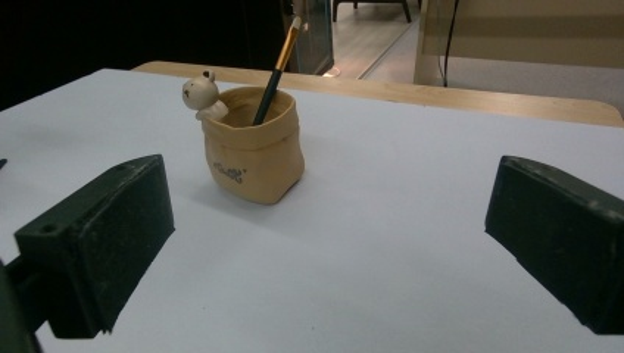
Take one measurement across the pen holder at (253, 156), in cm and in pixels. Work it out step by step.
Actual size ~ 10.1 cm
Opposite edges: (245, 87), (260, 202)
Apparent size = sqrt((260 - 245)**2 + (202 - 87)**2) = 116 px
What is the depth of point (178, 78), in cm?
53.0
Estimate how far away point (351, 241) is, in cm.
23.2
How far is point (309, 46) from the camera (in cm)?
180.9
